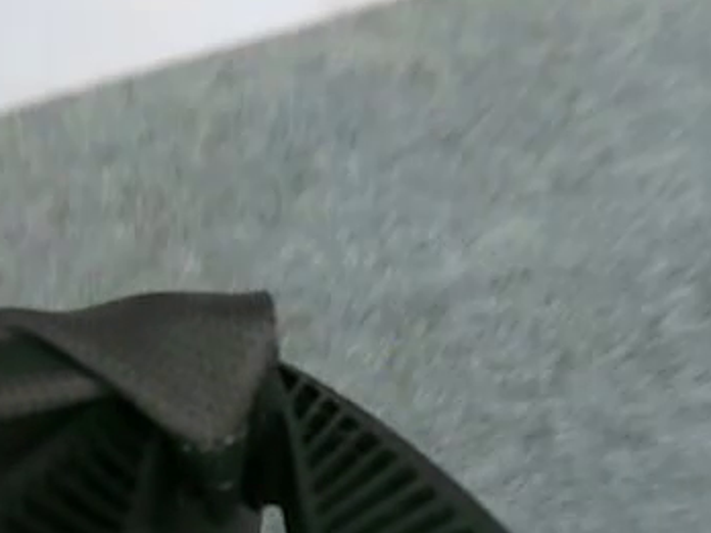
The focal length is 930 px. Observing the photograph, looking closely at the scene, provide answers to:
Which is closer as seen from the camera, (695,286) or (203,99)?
(695,286)

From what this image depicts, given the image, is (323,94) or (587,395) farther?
(323,94)

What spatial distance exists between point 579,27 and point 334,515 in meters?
0.330

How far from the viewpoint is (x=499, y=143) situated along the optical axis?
34.9 cm

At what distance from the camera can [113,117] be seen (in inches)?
14.52

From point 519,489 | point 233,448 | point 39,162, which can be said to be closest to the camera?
point 233,448

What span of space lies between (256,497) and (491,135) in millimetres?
252

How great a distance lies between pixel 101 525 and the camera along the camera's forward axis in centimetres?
9.5

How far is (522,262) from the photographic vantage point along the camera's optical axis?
1.036 ft

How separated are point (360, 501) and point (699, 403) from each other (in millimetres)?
210

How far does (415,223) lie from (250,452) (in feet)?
0.709

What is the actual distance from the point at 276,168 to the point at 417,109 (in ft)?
0.203

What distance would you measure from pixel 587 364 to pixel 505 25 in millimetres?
165

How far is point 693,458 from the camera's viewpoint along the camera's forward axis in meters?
0.273

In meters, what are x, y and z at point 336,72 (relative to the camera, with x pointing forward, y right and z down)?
(0.378, -0.008, -0.080)

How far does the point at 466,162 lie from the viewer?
34.4 centimetres

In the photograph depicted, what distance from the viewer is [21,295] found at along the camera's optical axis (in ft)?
1.035

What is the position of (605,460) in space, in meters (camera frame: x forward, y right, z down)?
(0.273, 0.071, 0.055)

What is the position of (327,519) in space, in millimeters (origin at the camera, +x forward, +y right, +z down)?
(97, -3, 26)

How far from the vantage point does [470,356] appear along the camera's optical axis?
294 mm

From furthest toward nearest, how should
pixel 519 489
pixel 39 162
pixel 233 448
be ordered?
pixel 39 162 → pixel 519 489 → pixel 233 448

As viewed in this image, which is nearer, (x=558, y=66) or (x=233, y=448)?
(x=233, y=448)

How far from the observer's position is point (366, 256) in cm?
32.0
